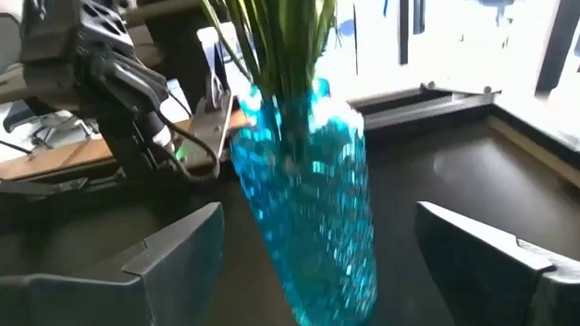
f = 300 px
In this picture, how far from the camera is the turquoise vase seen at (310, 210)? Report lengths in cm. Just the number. 12.0
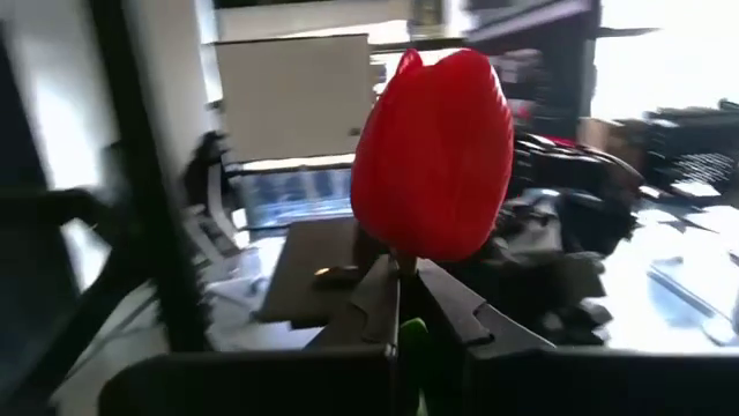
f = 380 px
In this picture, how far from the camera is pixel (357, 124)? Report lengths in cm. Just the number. 282.6
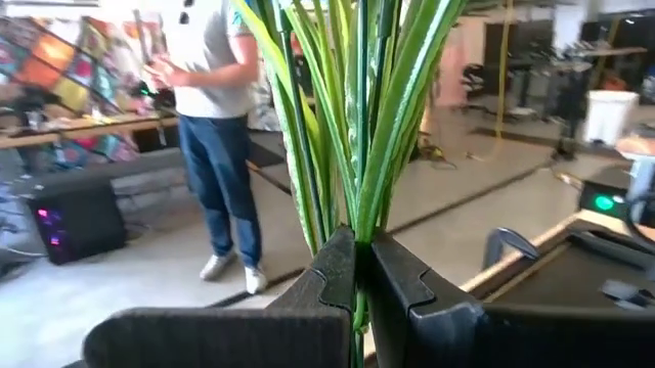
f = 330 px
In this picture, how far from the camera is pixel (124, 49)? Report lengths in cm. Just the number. 353.3
